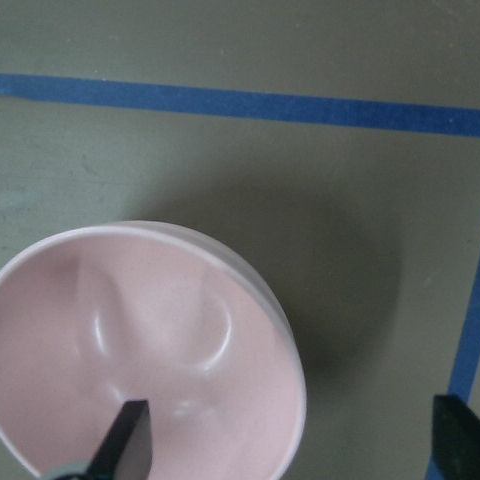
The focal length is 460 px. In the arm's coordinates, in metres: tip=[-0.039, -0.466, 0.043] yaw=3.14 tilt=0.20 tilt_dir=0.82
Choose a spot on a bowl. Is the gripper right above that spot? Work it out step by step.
Bowl: at (106, 315)
Where the gripper would land: (288, 408)
Error right in the image ~ -0.087 m
Error up in the image ~ 0.012 m
Image right, in the arm's axes = (cos(yaw), sin(yaw)) = (cos(3.14), sin(3.14)) = (-1.000, 0.002)
Image up, in the arm's axes = (-sin(yaw), cos(yaw)) = (-0.002, -1.000)
Move = error right * image right + error up * image up = -0.087 * (-1.000, 0.002) + 0.012 * (-0.002, -1.000) = (0.087, -0.012) m
Target = tip + move = (-0.039, -0.466) + (0.087, -0.012) = (0.048, -0.478) m
Length of the move = sqrt(0.087**2 + (-0.012)**2) = 0.088 m
Lined up (within 0.02 m)? 0.088 >= 0.02, so no
